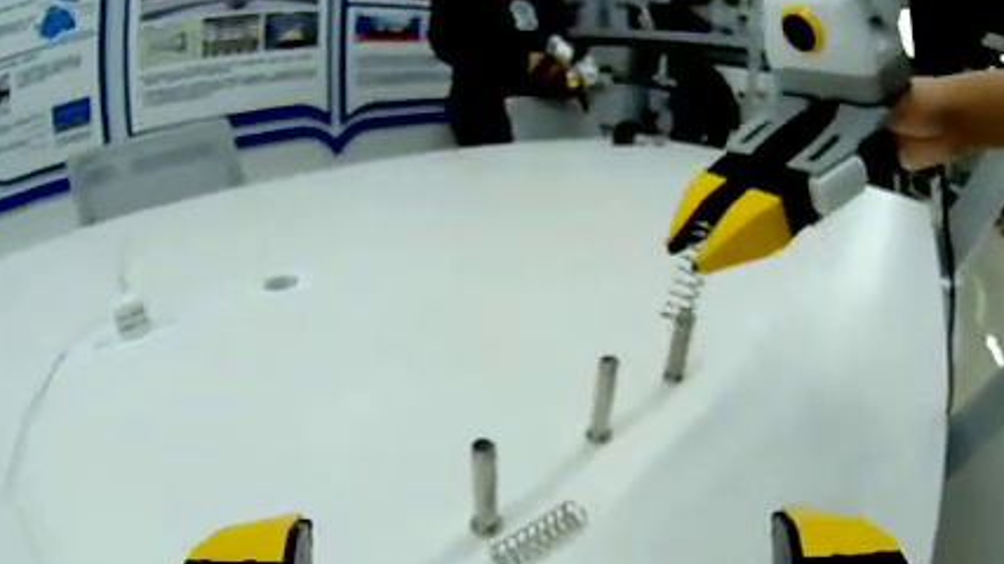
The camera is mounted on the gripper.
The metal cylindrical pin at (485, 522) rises 0.057 m from the tabletop.
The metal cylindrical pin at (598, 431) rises 0.056 m from the tabletop.
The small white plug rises 0.040 m from the tabletop.
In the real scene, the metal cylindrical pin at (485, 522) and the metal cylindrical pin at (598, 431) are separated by 0.097 m, point to point.
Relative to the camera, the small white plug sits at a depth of 0.345 m.
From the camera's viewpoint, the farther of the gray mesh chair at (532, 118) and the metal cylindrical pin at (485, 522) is the gray mesh chair.
